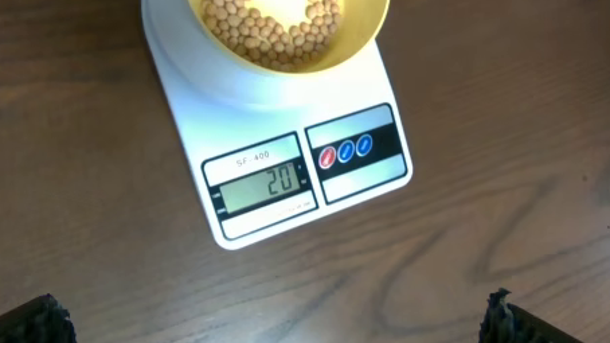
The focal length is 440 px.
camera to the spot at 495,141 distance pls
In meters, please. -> Close to 0.365 m.
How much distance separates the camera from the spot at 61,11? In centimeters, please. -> It's 27.7 cm away.
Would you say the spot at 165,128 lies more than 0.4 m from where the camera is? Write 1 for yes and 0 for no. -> 0
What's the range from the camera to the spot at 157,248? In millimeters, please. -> About 284 mm.
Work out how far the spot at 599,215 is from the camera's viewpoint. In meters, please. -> Depth: 0.389 m.
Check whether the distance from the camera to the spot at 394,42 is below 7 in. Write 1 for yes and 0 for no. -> 0
